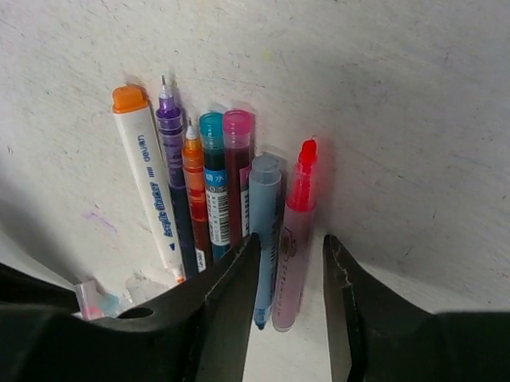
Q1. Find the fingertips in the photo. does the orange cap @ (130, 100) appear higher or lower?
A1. In the photo, the orange cap @ (130, 100) appears higher than the fingertips.

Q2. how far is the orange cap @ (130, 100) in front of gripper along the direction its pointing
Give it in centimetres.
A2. 3.8 cm more.

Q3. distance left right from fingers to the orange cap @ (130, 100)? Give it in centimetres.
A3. Best guess: 6.0 cm left.

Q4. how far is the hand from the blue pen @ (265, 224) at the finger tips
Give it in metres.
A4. About 0.013 m from the blue pen @ (265, 224).

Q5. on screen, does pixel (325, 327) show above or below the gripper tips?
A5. In the frame, pixel (325, 327) is below the gripper tips.

